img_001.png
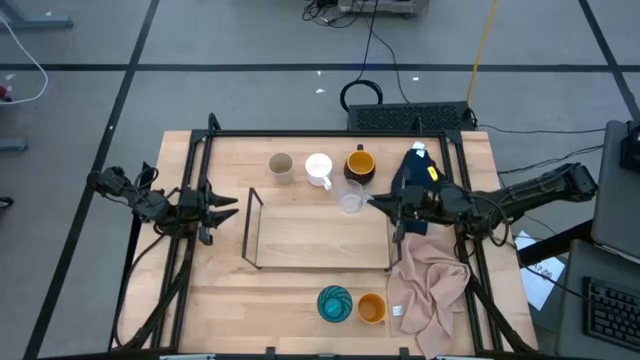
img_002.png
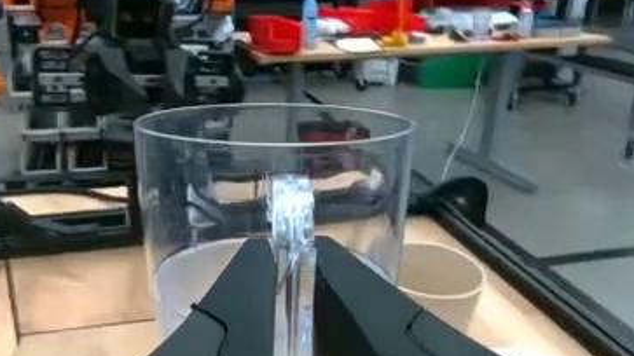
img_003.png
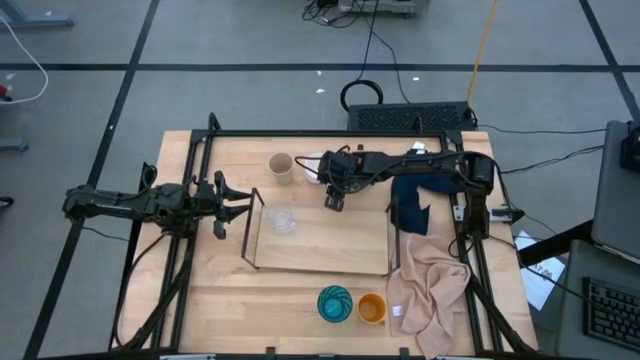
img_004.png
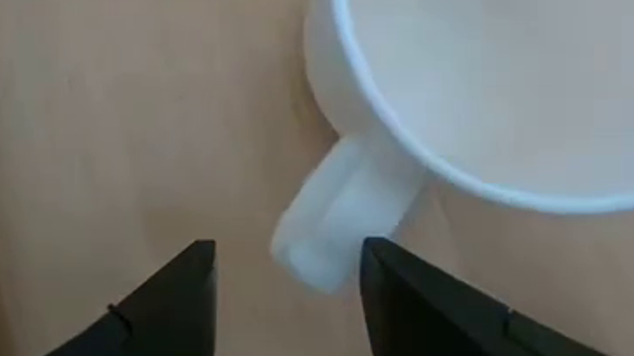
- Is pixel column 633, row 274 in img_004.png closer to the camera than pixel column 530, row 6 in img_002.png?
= Yes.
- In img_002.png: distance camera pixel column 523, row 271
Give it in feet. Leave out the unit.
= 2.0
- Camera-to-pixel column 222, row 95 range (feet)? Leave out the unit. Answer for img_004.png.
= 0.6
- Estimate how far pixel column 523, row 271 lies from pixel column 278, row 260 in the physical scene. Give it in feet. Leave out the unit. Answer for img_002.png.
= 1.9
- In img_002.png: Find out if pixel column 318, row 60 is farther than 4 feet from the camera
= Yes.
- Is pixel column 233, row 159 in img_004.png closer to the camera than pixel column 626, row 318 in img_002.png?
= Yes.
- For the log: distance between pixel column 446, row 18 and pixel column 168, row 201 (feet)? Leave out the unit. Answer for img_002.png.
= 9.7
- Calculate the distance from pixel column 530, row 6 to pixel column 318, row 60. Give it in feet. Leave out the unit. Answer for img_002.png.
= 4.1
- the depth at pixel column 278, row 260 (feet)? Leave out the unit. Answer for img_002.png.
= 0.3
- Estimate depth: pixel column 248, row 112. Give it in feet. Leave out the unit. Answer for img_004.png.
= 0.6
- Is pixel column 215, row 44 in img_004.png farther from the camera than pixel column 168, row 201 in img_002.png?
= Yes.
